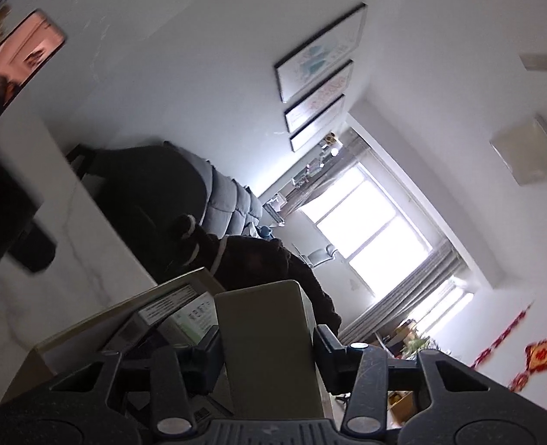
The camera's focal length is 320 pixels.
Question: What's the as-the-crow-flies distance from point column 285, row 8 to the lid @ column 267, row 345? Round it.
Answer: 1.4 m

Question: Depth of the lid @ column 267, row 345 from the viewer? Round it.
Answer: 0.1 m

Question: Calculate the distance from point column 522, row 231 to point column 250, row 58. Round it.
Answer: 3.0 m

Question: Which is closer: point column 250, row 58, point column 512, row 373?
Answer: point column 250, row 58

Question: Point column 285, row 8 closer than 1.5 m to the lens?
Answer: yes

Question: Estimate the distance that separates point column 40, row 24 and point column 149, row 242. Round it.
Answer: 0.9 m

